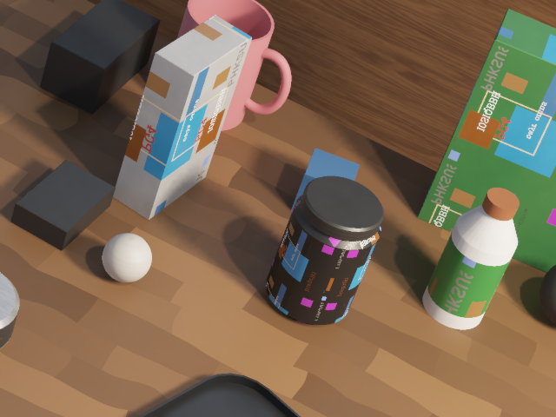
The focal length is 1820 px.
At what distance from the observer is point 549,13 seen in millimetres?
2062

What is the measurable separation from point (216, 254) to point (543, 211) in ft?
1.051

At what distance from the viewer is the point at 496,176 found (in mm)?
1720

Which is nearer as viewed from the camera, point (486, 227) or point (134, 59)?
point (486, 227)

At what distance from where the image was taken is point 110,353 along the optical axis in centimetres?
150.9

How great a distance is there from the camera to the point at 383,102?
220.6 centimetres

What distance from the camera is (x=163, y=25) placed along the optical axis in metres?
2.270

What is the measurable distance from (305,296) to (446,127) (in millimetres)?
658

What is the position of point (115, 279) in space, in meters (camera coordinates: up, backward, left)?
(-0.061, -1.568, 0.140)

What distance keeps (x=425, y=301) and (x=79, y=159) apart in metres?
0.346

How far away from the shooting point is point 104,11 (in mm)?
1790

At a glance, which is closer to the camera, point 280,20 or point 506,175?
point 506,175

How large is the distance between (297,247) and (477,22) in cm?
63.2

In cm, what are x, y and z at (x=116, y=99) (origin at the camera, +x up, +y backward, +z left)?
(10.7, -178.1, 15.8)

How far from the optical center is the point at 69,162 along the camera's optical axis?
5.403 ft

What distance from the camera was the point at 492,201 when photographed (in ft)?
5.227

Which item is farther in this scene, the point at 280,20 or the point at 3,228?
the point at 280,20

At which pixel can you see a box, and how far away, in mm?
(62, 205), 1599 mm
